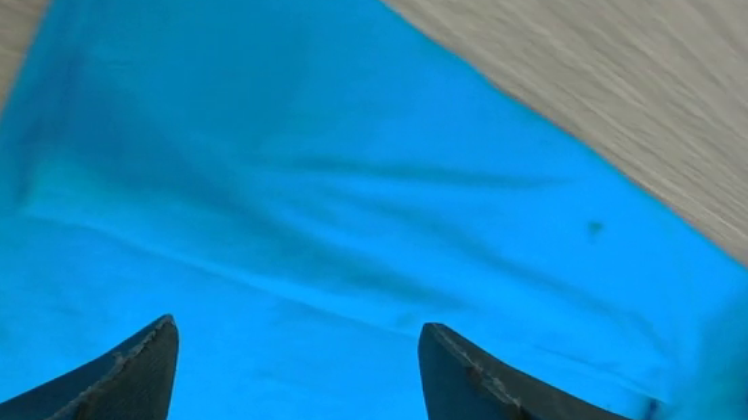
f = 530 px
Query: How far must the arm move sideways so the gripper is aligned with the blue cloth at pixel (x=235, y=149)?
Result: About 2.6 centimetres to the left.
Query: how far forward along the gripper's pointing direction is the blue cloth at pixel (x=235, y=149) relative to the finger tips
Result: 8.1 centimetres more.
